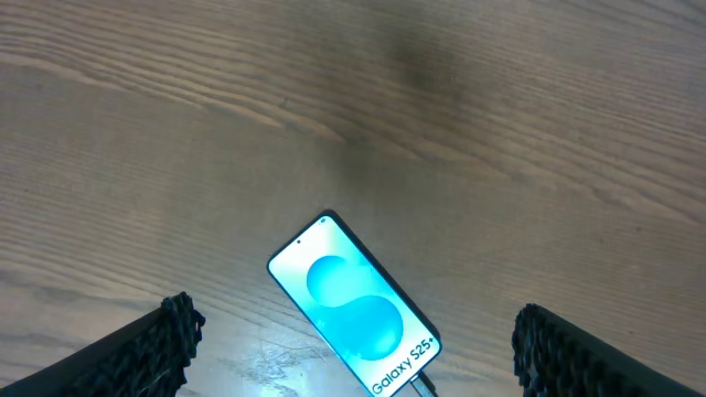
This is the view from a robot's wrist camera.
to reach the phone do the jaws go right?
yep
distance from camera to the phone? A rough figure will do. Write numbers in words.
thirty-one centimetres
